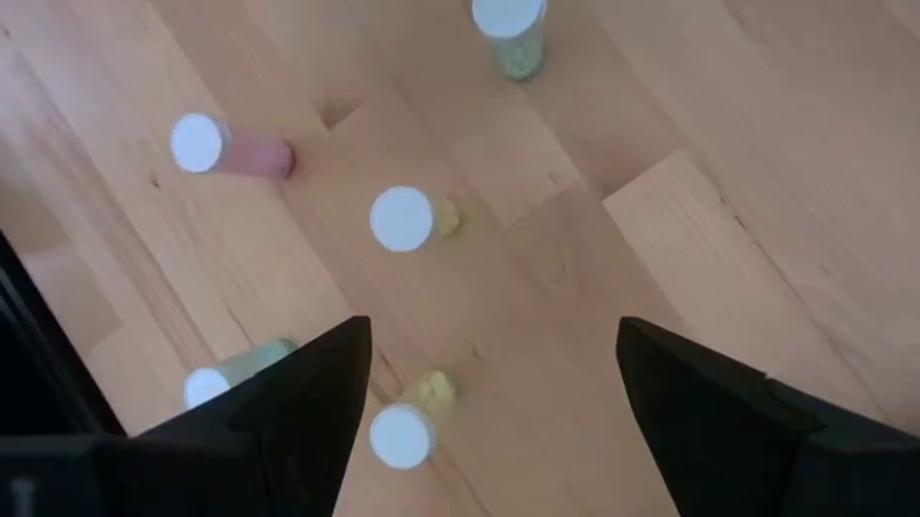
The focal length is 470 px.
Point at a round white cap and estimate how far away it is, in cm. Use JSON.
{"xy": [400, 210], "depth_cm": 18.5}
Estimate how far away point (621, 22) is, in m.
0.217
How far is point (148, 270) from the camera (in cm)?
28.9
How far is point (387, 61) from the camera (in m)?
0.244
